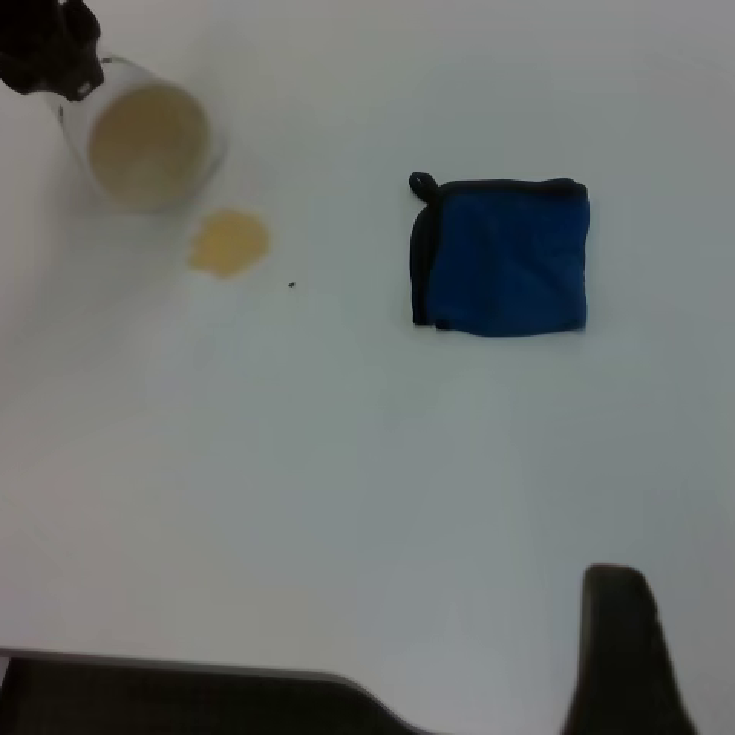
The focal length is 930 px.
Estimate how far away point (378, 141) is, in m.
0.648
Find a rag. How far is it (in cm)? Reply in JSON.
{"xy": [504, 254], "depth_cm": 57.8}
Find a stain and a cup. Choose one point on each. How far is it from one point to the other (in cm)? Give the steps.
Stain: at (228, 244), depth: about 60.7 cm
Cup: at (141, 146), depth: about 61.7 cm
Difference across the image: about 8.8 cm
Depth difference = 61.7 - 60.7 = 1.0 cm
Distance = sqrt(difference across the image^2 + depth difference^2) = sqrt(8.8^2 + 1.0^2) = 8.9 cm
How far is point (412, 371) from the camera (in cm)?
55.2
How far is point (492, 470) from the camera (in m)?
0.516
